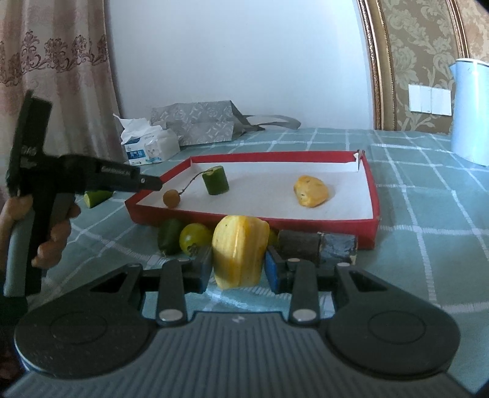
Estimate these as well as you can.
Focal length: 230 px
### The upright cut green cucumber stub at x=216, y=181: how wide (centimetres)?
3.4 cm

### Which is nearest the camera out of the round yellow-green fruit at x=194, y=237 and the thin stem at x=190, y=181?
the round yellow-green fruit

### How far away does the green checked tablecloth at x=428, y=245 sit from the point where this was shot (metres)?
0.168 m

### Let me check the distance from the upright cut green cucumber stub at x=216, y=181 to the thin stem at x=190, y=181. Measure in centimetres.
9.4 cm

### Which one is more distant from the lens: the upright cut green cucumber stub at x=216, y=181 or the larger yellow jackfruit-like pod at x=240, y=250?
the upright cut green cucumber stub

